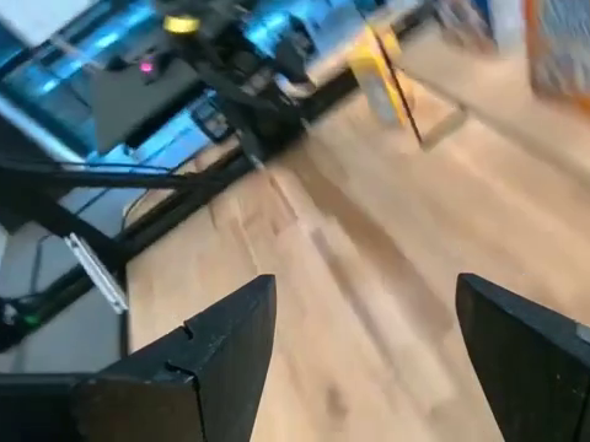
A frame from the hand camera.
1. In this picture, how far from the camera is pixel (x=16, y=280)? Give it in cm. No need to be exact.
301
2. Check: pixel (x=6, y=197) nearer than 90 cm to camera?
Yes.
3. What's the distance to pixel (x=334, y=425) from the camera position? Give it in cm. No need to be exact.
39
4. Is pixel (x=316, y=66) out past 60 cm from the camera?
Yes.
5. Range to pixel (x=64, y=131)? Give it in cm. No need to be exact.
356
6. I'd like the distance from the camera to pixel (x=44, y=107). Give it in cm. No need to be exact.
339
